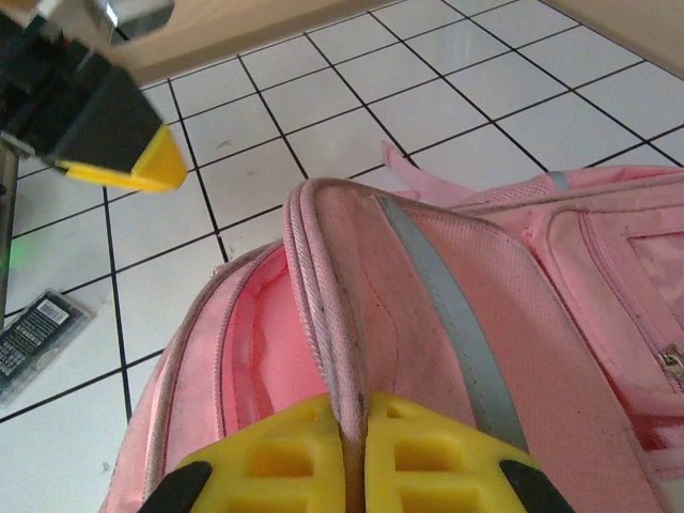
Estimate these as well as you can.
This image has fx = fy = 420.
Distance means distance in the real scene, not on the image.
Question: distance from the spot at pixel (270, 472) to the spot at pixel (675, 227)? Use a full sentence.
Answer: distance from the spot at pixel (270, 472) to the spot at pixel (675, 227) is roughly 29.8cm

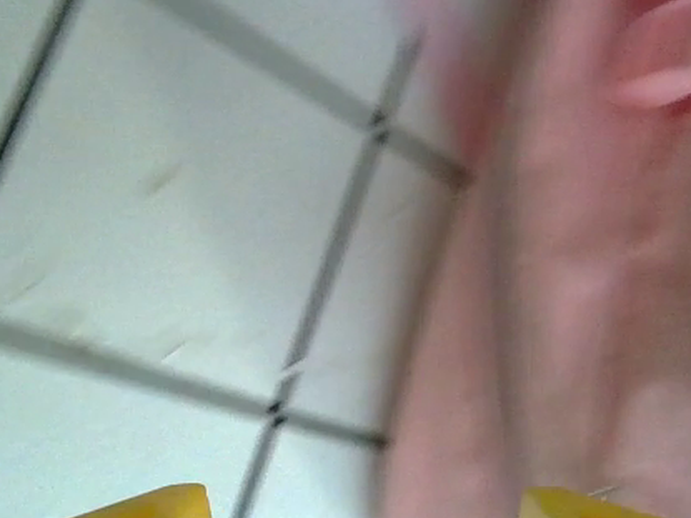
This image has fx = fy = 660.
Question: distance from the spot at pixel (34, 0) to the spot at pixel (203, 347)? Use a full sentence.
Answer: distance from the spot at pixel (34, 0) to the spot at pixel (203, 347) is roughly 10.1cm

